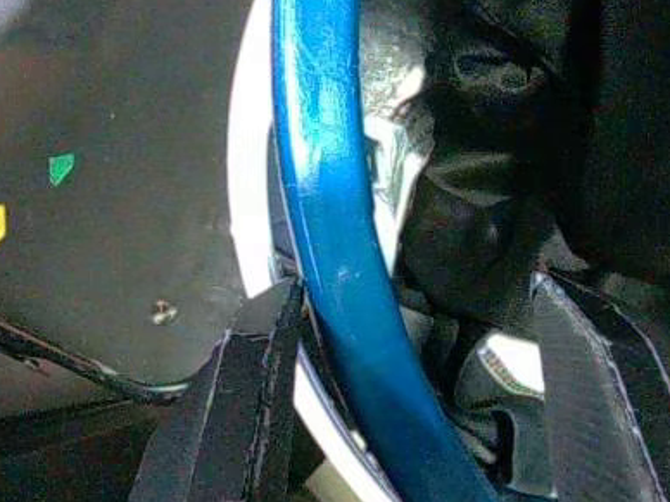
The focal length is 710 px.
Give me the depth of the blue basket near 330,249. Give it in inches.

Approx. 4.5 inches

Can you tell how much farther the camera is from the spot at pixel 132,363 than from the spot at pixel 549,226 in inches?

Approx. 6.8 inches

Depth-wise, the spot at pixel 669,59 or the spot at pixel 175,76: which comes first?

The spot at pixel 669,59

